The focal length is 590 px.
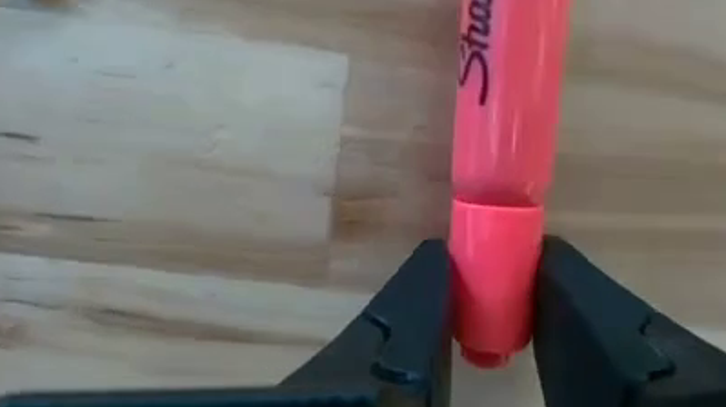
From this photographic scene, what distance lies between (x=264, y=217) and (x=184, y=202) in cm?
1.4

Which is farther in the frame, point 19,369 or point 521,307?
point 19,369

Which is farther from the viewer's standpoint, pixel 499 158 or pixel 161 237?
pixel 161 237

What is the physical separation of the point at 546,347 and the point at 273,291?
49 millimetres

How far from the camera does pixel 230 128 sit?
105 millimetres

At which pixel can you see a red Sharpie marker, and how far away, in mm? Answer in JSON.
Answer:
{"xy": [504, 35], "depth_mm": 83}

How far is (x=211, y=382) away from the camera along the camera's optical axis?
0.376 ft

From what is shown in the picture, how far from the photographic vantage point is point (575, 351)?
0.073m

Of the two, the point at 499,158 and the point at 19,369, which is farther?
the point at 19,369

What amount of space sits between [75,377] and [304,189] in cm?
5.4

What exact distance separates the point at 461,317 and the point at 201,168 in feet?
0.168

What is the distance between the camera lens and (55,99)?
106 mm

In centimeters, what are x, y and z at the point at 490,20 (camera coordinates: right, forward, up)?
(1.9, 8.3, 2.7)

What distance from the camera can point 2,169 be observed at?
0.357 feet

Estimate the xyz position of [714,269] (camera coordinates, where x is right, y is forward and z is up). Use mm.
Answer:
(66, 104, -13)

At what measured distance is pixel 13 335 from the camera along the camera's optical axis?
115 millimetres

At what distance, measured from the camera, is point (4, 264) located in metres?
0.112

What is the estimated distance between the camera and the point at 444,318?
0.076 meters
